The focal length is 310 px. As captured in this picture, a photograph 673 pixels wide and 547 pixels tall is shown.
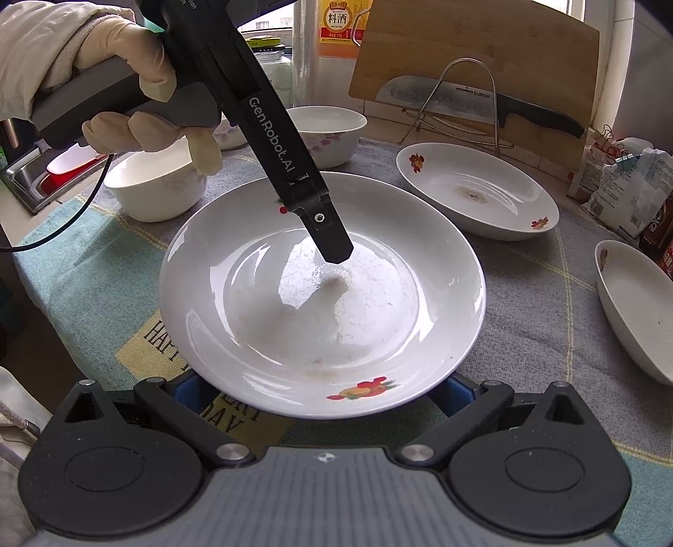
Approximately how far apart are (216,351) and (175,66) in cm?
13.9

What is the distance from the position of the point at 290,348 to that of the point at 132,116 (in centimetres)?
14.6

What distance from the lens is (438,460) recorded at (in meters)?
0.055

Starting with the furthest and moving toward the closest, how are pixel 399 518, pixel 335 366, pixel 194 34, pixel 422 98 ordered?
pixel 422 98 → pixel 335 366 → pixel 194 34 → pixel 399 518

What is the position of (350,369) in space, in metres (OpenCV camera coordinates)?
(0.011, 0.038, 0.143)

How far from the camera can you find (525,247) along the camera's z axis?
258 mm

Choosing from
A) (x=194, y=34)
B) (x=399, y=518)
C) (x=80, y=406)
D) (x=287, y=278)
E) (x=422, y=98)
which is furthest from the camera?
(x=422, y=98)

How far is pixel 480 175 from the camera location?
1.083ft

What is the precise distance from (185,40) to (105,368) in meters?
0.191

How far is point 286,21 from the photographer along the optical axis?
21.85 inches

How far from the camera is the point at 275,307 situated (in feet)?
0.548

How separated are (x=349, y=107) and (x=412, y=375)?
1.787 feet

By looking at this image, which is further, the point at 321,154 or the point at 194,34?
the point at 321,154

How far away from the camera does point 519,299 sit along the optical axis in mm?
211

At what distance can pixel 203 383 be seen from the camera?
0.365ft

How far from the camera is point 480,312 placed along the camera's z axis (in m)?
0.126

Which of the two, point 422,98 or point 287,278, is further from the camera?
point 422,98

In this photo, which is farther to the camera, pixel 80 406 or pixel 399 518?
pixel 80 406

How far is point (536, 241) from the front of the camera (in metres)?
0.266

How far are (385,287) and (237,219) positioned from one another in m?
0.098

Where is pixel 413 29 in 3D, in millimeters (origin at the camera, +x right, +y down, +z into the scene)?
(127, -376, 330)

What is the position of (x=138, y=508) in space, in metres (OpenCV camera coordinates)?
(-0.032, 0.037, 0.036)

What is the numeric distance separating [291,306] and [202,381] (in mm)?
69
